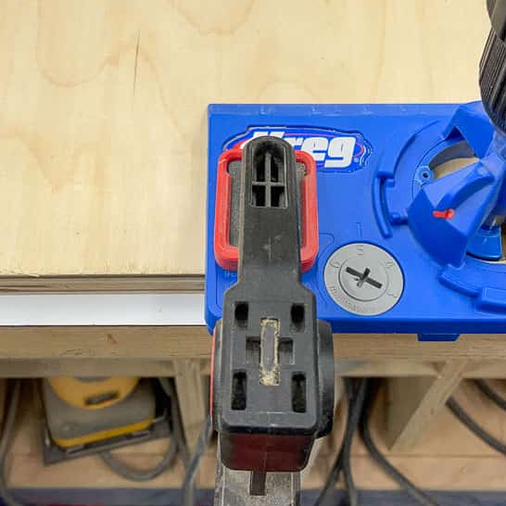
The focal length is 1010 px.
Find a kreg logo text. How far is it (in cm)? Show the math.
Location: (315, 145)
Endpoints: (228, 139), (368, 154)
Apparent size = √((368 - 228)² + (154 - 139)²) = 141 px
Actual size ≈ 5.0 cm
Depth = focal length · actual size / apparent size = 1010 · 5.0 / 141 = 35.8 cm
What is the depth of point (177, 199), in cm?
36.7
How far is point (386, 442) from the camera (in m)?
0.622
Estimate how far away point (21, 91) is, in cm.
39.2
